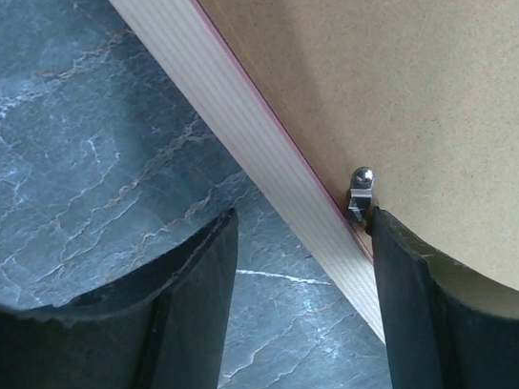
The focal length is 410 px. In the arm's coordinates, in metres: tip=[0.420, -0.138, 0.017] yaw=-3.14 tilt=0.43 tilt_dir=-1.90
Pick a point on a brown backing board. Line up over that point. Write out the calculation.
Brown backing board: pixel (479, 65)
Where the gripper would land: (304, 218)
Error right in the image ≈ 0.055 m
Error up in the image ≈ 0.054 m
Image right, in the arm's axes = (cos(yaw), sin(yaw)) = (cos(-3.14), sin(-3.14)) = (-1.000, -0.002)
Image up, in the arm's axes = (-sin(yaw), cos(yaw)) = (0.002, -1.000)
Move = error right × image right + error up × image up = 0.055 × (-1.000, -0.002) + 0.054 × (0.002, -1.000) = (-0.055, -0.054) m
Goal = tip + move = (0.420, -0.138) + (-0.055, -0.054) = (0.365, -0.192) m
Distance to move = √((-0.055)² + (-0.054)²) = 0.077 m
Lined up before the move (within 0.02 m)? 0.077 ≥ 0.02, so no
